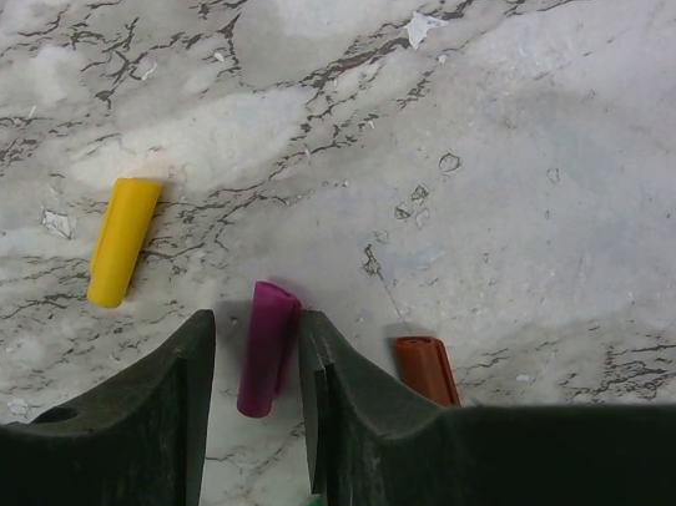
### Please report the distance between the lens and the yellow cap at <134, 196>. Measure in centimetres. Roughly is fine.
14 centimetres, roughly.

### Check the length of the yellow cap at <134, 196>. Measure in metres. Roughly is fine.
About 0.04 metres.

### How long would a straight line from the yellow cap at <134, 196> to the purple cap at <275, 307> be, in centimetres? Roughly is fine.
It comes to 5 centimetres.

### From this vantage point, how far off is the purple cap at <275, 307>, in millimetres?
The depth is 146 millimetres.

